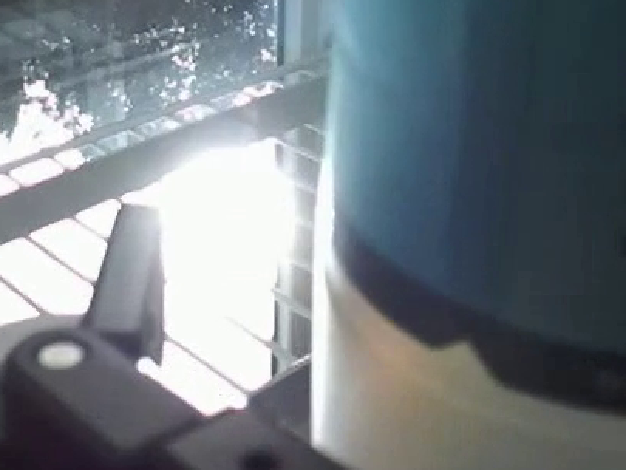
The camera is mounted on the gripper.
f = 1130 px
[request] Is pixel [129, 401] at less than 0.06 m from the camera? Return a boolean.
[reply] false
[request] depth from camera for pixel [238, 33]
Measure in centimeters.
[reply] 69.7 cm
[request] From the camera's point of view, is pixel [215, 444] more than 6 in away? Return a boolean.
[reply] false
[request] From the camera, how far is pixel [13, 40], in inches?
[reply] 23.1 in
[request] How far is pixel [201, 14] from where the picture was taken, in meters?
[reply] 0.671 m
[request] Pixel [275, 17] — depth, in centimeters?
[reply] 70.2 cm
